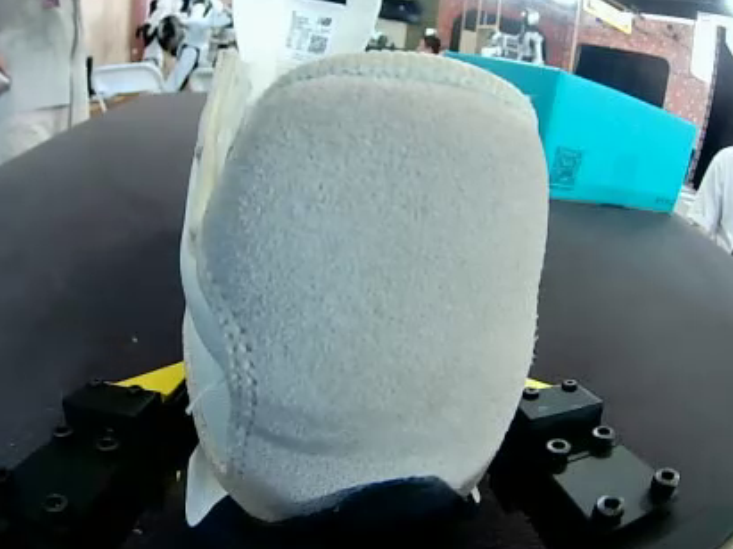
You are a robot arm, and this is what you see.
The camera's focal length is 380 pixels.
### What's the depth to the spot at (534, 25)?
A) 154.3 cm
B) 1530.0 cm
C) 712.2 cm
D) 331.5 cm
D

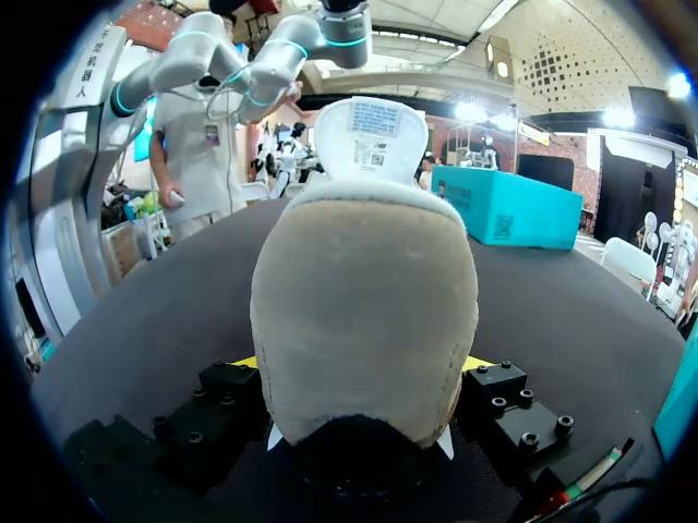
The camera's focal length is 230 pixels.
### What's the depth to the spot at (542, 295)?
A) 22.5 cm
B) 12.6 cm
A

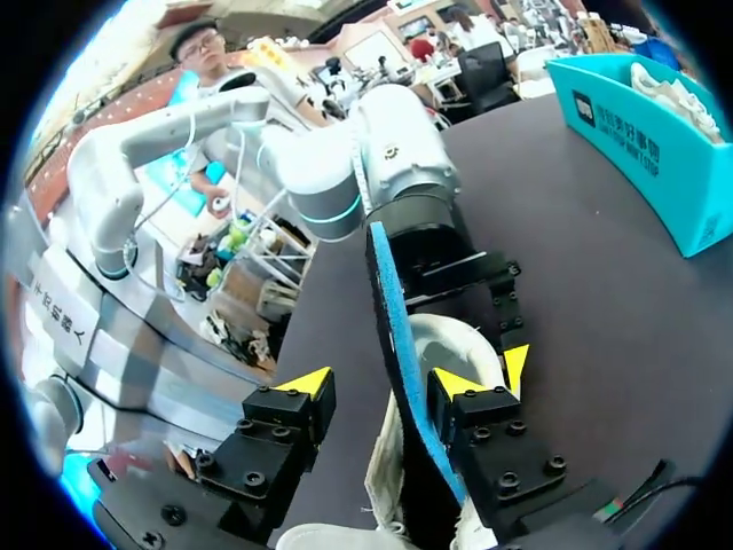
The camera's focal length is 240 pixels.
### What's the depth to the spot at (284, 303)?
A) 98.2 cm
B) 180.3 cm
B

